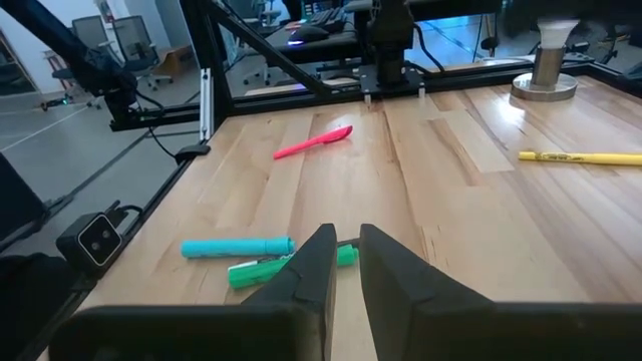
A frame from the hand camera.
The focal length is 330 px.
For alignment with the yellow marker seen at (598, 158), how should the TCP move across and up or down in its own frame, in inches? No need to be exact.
Shift 12 in to the right and 2 in down.
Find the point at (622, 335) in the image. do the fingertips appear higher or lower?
The fingertips are higher in the image.
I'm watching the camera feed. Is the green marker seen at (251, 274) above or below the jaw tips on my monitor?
The green marker seen at (251, 274) appears below the jaw tips in the image.
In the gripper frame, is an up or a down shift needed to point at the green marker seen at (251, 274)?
In the tool frame, the vertical direction toward the green marker seen at (251, 274) is down.
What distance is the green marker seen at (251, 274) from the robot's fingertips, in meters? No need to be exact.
Close to 0.21 m.
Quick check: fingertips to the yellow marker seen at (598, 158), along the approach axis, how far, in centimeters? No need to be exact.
Close to 27 cm.
